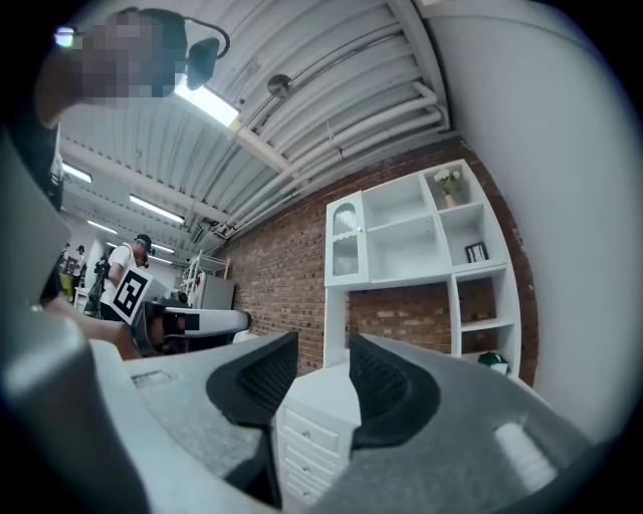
(1) How much distance separates the camera from the surface at (289, 185) in feet? Reply in plain English.
Solution: The surface at (289, 185) lies at roughly 5.9 feet from the camera.
(2) what depth is the brick wall at (281, 251) at
In feet, please. Reply in plain English.
Solution: Along the camera's viewing axis, the brick wall at (281, 251) is 6.4 feet out.
(3) I'd like to know the distance between the surface at (233, 352) and the brick wall at (281, 251). In feet, please. Reply in plain English.
Solution: The straight-line distance between the surface at (233, 352) and the brick wall at (281, 251) is 6.4 feet.
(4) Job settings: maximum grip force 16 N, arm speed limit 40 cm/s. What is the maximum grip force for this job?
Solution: The maximum grip force is 16 N.
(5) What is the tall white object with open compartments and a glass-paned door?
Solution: A shelving unit or cabinet
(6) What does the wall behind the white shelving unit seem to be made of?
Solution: Brick
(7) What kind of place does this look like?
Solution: An indoor workshop or lab space
